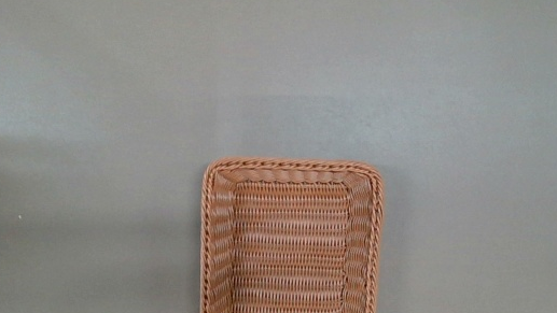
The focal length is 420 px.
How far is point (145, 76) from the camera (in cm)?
59.6
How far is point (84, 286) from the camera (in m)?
0.632
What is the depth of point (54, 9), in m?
0.584
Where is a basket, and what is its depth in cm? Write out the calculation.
Location: (290, 227)
Edge pixels: (202, 276), (376, 280)
Apparent size = √((376 − 202)² + (280 − 276)²) = 174 px
Actual size ≈ 24.0 cm
Distance = focal length × actual size ÷ apparent size = 420 × 24.0 ÷ 174 = 57.9 cm
